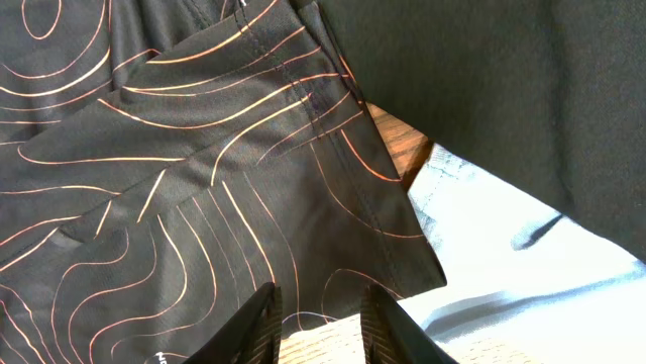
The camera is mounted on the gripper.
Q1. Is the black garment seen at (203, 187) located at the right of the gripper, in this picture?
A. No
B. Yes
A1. A

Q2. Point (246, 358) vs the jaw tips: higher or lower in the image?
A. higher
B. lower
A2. B

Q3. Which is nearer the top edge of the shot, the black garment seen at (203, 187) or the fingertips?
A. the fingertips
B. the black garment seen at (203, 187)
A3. B

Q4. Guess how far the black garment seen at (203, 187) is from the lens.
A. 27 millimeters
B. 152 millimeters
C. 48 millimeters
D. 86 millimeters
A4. B

